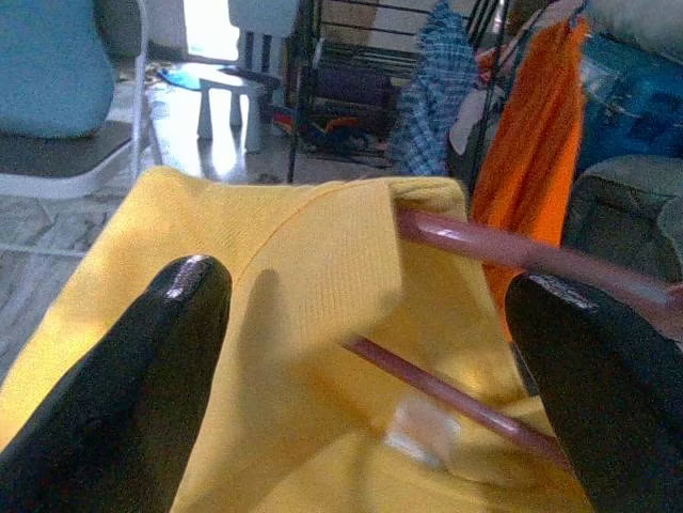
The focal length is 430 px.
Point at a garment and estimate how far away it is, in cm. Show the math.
Position in the image: (430, 100)
Opposite edges: (411, 83), (462, 99)
Size in pixels = √((462 − 411)² + (99 − 83)²) = 53 px
Actual size ≈ 9.3 cm
Depth = focal length × actual size ÷ size in pixels = 430 × 9.3 ÷ 53 = 75.5 cm
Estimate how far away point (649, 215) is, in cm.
77.4
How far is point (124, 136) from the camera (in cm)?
95.9
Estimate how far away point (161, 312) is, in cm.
7.2
